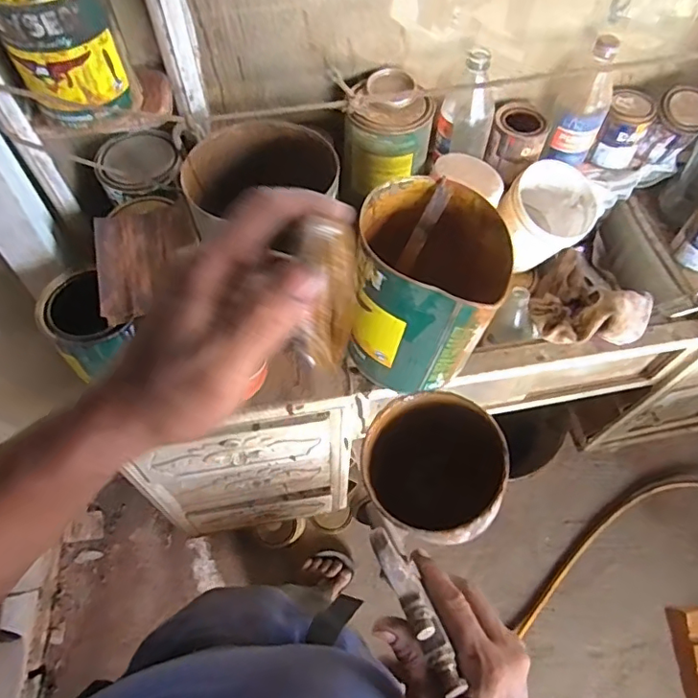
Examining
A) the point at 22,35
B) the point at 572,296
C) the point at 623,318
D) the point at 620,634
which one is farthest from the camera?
the point at 620,634

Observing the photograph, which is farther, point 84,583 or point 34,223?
point 84,583

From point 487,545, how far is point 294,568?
1.550ft

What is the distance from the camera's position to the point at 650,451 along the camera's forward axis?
1.348 m

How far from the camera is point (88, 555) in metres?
1.320

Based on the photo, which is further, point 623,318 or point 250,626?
point 623,318

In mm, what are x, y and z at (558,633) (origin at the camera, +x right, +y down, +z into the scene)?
(501, 680, 1289)

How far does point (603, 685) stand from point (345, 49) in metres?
1.426

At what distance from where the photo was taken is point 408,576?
35.0cm

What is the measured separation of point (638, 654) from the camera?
126.2cm

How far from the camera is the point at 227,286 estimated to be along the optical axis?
254mm

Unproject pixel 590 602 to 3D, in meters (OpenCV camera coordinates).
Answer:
(0.582, 0.613, 1.301)

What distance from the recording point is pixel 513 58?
0.821 metres

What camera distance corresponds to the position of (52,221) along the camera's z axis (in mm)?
636

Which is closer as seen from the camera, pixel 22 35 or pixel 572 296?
pixel 22 35

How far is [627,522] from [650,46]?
1.066 m

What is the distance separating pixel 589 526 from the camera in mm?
1348

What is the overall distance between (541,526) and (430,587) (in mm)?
1102

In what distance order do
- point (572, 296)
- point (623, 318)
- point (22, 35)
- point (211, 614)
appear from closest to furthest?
point (22, 35), point (211, 614), point (623, 318), point (572, 296)

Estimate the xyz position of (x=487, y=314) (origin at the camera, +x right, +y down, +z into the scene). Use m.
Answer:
(0.133, -0.034, 0.518)

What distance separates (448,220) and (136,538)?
1.140 m

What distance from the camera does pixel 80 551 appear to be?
1.323m

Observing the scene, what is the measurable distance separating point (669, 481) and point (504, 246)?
111.9 centimetres
